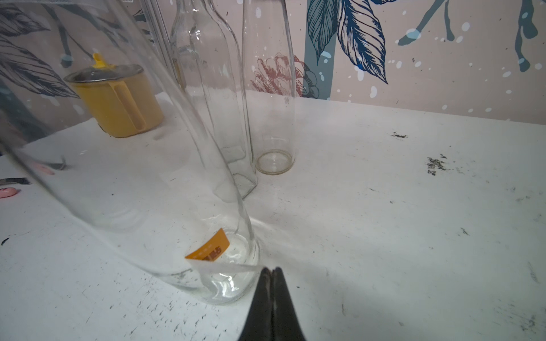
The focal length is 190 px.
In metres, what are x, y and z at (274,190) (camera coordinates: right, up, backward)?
(0.005, -0.032, -0.294)

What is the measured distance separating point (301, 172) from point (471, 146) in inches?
12.42

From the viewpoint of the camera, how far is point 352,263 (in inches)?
8.09

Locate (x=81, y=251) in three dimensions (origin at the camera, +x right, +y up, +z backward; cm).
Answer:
(-23.4, -9.6, -23.6)

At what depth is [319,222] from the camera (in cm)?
24.7

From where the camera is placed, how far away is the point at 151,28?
0.69m

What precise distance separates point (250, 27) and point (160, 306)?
0.28 m

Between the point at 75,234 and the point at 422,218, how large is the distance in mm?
453

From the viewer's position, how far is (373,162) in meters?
0.33

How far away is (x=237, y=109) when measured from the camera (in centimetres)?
21.8

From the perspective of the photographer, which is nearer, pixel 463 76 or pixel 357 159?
pixel 357 159

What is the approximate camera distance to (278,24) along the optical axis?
210mm

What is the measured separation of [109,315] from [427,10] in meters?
0.69

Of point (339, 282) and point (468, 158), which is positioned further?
point (468, 158)

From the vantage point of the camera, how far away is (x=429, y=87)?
464 millimetres

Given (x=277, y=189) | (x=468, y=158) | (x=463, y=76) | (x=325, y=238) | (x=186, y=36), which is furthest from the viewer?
(x=463, y=76)

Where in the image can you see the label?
(211, 250)

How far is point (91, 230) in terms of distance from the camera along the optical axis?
261 millimetres
